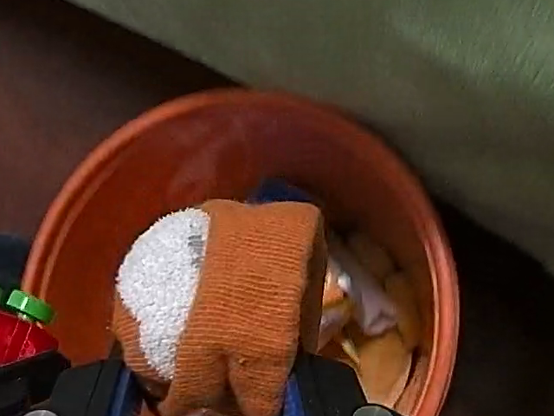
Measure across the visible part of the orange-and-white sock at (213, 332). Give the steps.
Real size ≈ 4.5 cm
Edge pixels: (205, 414), (228, 200)
Size in pixels = sqrt((228 - 205)^2 + (414 - 200)^2) = 215 px
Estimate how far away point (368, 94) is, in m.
0.200
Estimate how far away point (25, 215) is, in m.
0.725
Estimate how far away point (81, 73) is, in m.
0.769
